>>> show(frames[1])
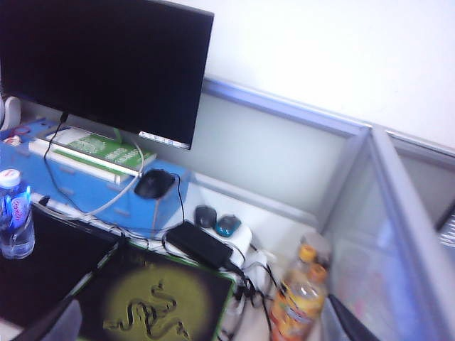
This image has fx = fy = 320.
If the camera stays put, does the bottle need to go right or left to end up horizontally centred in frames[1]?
right
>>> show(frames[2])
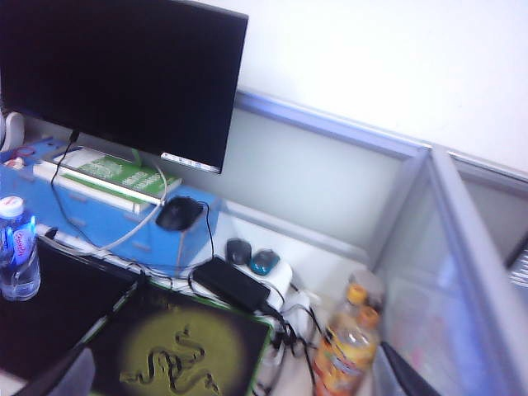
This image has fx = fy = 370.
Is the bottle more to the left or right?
left
